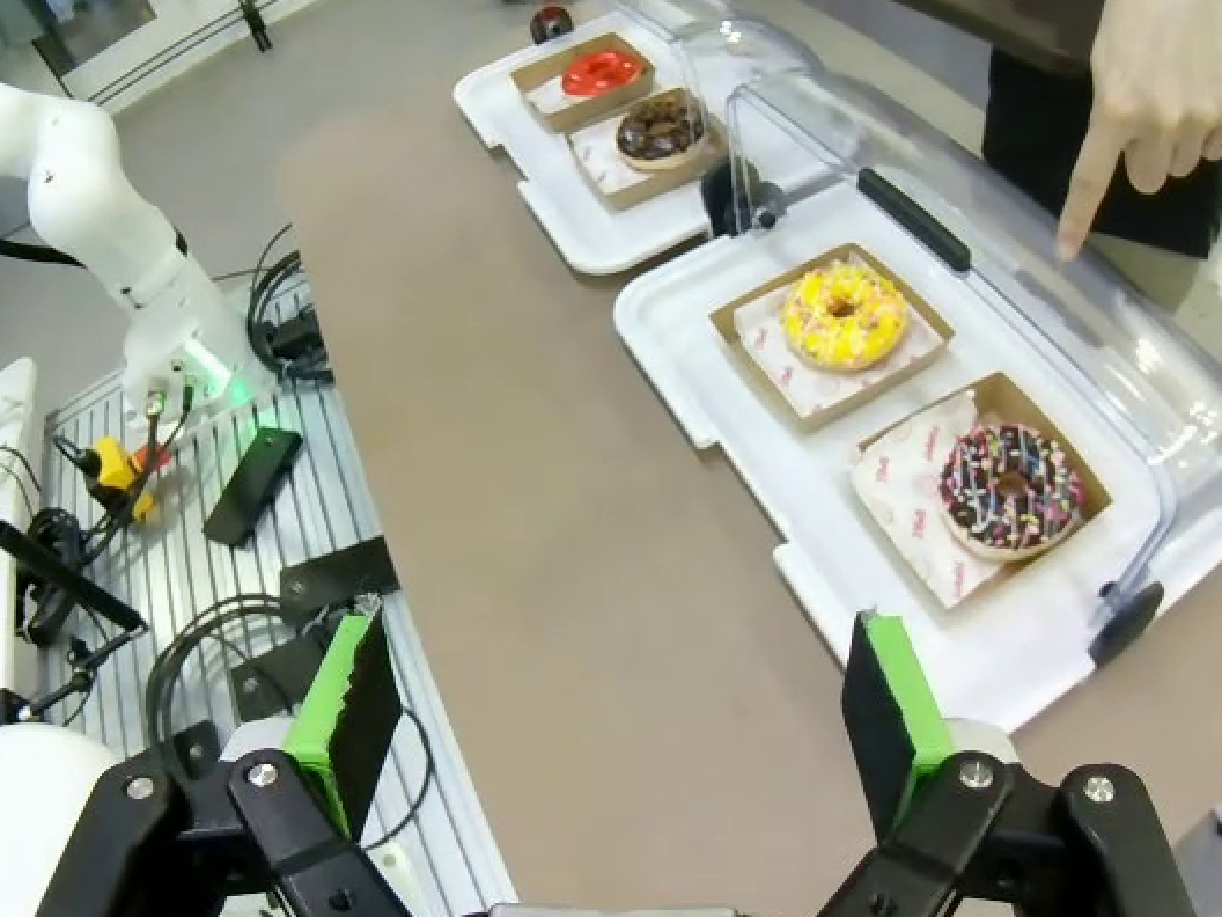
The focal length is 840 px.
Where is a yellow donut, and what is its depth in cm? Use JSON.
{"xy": [843, 309], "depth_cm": 63.5}
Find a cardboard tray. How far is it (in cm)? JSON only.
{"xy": [838, 253], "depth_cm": 65.6}
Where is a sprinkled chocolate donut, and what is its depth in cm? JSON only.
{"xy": [1007, 482], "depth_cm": 48.5}
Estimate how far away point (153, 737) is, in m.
0.716
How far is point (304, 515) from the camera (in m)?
0.871
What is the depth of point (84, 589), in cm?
66.2
